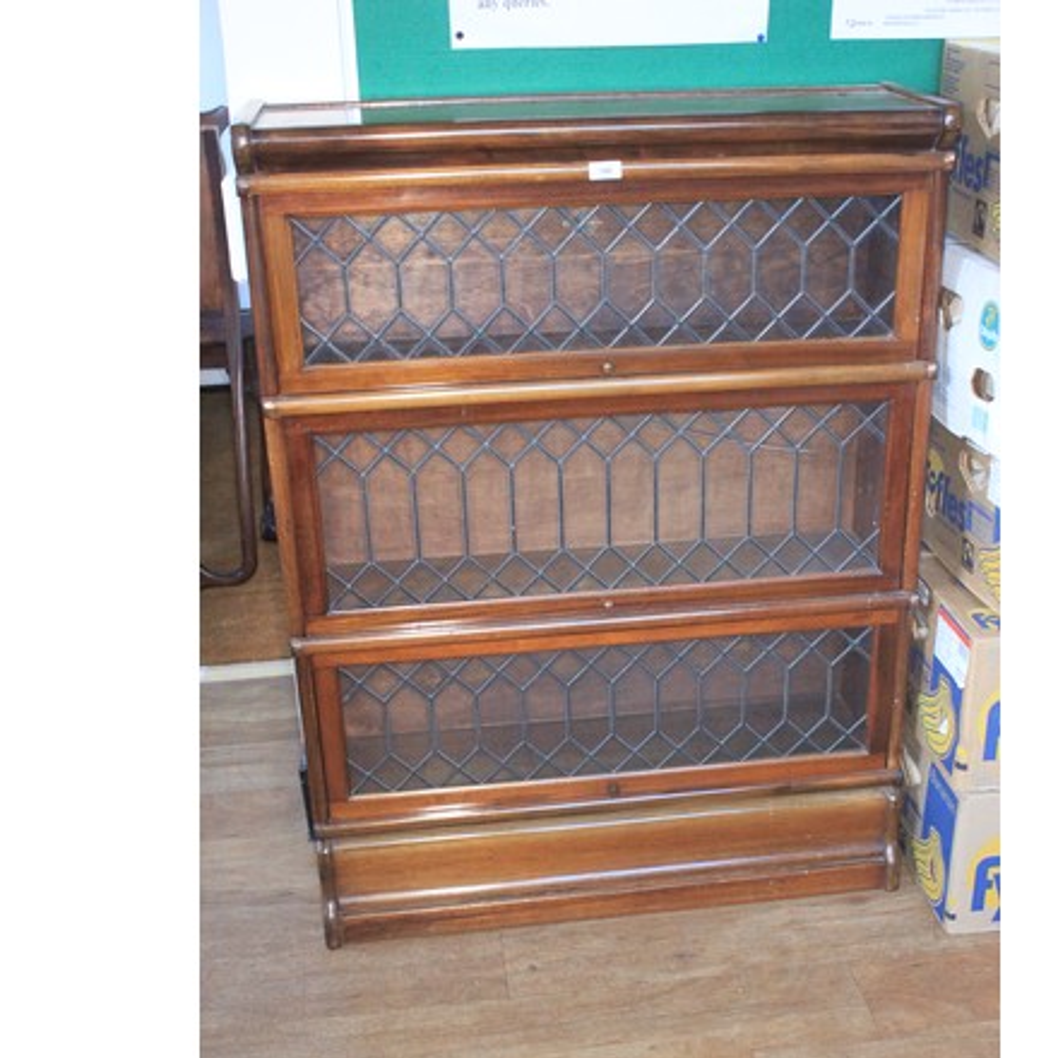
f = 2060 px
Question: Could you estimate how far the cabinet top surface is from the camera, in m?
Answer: Around 2.4 metres.

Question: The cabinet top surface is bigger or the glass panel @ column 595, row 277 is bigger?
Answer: The cabinet top surface.

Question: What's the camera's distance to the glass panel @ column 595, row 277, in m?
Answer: Around 2.6 metres.

